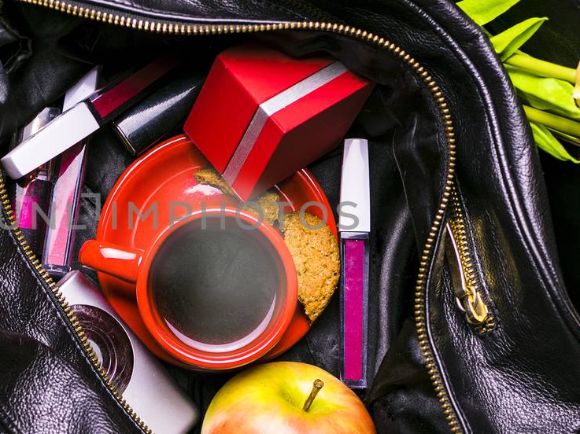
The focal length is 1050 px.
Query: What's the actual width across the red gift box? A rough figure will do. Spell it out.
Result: six centimetres
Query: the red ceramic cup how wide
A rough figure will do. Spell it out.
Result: seven centimetres
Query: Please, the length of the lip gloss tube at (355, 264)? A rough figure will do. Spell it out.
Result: eleven centimetres
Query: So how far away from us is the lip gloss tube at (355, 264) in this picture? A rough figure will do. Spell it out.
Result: forty-six centimetres
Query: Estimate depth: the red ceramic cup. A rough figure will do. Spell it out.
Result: forty-four centimetres
